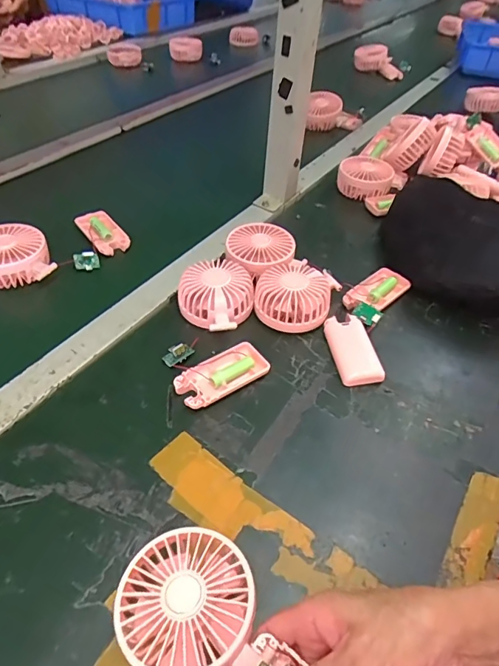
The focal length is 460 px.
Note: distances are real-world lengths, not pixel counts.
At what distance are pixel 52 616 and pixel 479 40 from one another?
1.491 meters

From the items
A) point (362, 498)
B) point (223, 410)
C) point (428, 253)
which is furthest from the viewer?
point (428, 253)

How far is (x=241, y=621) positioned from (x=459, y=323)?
0.421 metres

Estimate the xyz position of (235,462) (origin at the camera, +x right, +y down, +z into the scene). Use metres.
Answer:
(-0.012, 0.116, 0.406)

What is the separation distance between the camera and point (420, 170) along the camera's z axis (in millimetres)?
766

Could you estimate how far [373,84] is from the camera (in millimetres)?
1206

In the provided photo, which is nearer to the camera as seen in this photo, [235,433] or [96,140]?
[235,433]

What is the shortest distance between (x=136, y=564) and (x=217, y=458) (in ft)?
0.398

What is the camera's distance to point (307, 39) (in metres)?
0.548

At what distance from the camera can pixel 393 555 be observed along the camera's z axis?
355 millimetres

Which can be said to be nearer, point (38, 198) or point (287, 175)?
point (287, 175)

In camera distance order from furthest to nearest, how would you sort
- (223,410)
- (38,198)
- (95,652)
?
1. (38,198)
2. (223,410)
3. (95,652)

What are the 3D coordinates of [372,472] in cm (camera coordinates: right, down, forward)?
(11.0, 12.6, 40.9)

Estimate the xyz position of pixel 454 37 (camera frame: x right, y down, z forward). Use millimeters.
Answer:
(679, -980, 1509)

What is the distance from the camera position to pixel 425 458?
417mm

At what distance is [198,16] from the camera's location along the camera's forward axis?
4.405 feet

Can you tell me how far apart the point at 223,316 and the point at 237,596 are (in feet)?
0.923

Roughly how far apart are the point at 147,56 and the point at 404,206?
863 mm

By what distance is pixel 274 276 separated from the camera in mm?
521

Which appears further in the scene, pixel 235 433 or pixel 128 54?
pixel 128 54

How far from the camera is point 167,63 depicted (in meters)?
1.162

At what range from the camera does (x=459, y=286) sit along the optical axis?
1.707ft

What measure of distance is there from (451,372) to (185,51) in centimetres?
103.9
